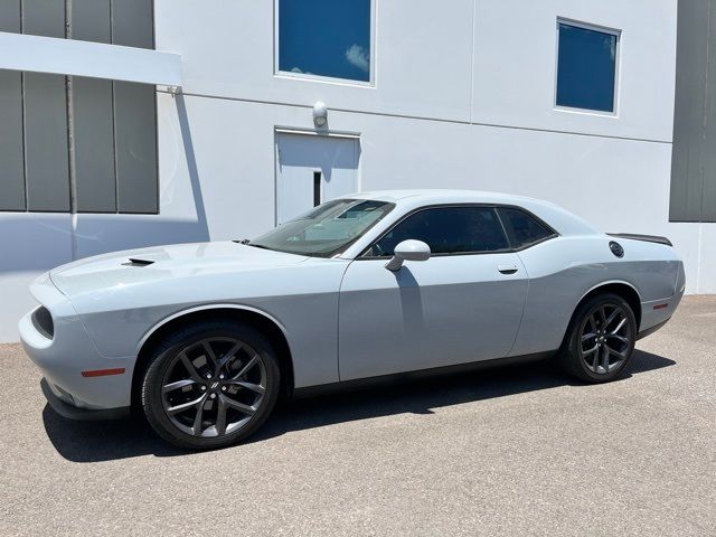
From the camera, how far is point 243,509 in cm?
271

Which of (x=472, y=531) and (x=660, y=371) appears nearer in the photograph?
(x=472, y=531)

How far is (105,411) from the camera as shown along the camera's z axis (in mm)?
3121

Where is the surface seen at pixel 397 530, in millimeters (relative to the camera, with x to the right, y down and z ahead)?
(179, 1182, 2551)

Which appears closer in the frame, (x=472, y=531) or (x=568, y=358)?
(x=472, y=531)

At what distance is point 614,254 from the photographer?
15.5 ft

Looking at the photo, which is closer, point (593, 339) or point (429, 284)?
point (429, 284)

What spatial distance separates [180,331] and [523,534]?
2.05 meters

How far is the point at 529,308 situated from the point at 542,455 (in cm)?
124

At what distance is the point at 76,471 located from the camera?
3100 millimetres

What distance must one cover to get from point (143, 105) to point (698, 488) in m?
6.24

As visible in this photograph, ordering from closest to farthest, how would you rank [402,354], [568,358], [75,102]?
[402,354]
[568,358]
[75,102]

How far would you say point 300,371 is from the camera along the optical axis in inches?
138

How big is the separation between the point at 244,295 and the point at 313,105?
4.49 meters

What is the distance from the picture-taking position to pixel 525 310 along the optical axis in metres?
4.23

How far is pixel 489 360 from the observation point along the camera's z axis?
166 inches

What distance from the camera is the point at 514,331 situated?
13.8 ft

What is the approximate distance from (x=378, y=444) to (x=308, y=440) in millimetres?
439

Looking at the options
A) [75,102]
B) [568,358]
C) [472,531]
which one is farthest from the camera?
[75,102]

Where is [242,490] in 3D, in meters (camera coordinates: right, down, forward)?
(-0.59, 1.13, 2.89)

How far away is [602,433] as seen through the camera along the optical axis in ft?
12.1

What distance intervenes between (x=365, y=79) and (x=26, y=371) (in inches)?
210

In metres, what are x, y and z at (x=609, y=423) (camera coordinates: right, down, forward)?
(1.71, 1.06, 3.86)
